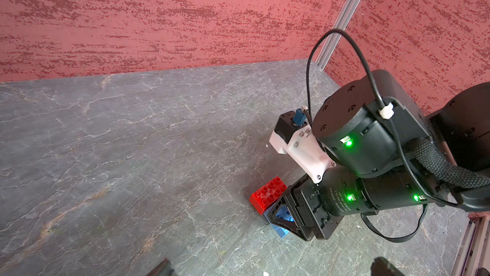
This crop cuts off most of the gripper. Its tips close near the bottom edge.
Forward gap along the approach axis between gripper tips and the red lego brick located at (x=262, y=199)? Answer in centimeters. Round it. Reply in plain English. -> Looking down the gripper's axis, the fingertips are behind the red lego brick located at (x=262, y=199) by 20 centimetres.
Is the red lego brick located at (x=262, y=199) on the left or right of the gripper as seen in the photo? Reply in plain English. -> The lateral correction needed for the red lego brick located at (x=262, y=199) is to the left.
